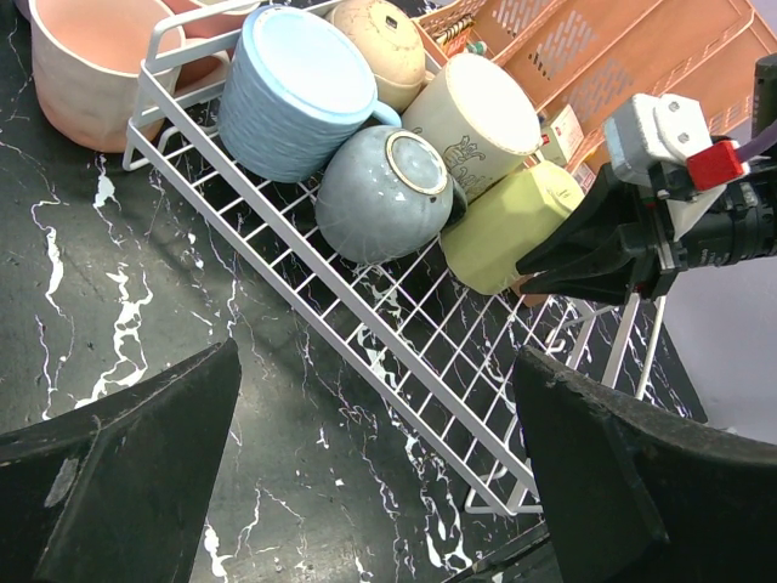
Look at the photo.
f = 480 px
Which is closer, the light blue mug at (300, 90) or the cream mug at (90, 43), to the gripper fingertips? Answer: the light blue mug
